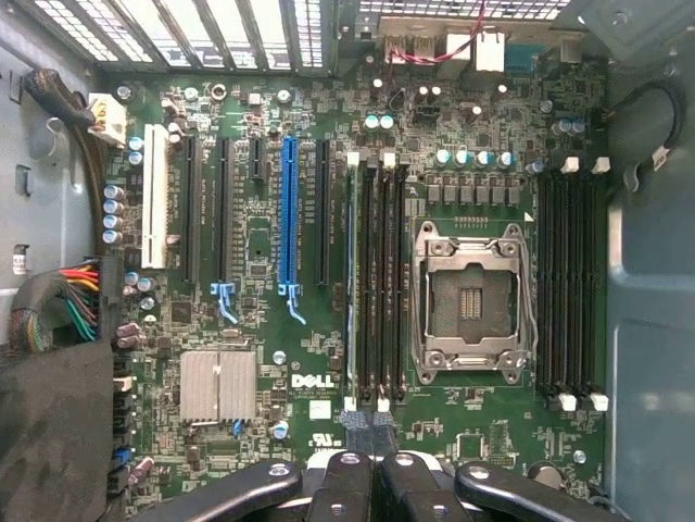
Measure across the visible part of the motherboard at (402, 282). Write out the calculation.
True size ≈ 30.5 cm
Endpoints: (124, 292), (602, 275)
Apparent size = sqrt((602 - 124)^2 + (292 - 275)^2) = 478 px
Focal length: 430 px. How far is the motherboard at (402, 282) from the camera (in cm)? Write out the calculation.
Depth = focal length * true size / apparent size = 430 * 30.5 / 478 = 27.4 cm
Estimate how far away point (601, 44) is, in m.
0.266
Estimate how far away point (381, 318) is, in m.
0.272
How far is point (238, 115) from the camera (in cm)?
27.4
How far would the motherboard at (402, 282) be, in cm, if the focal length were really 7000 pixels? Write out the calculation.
Depth = focal length * true size / apparent size = 7000 * 30.5 / 478 = 446.7 cm
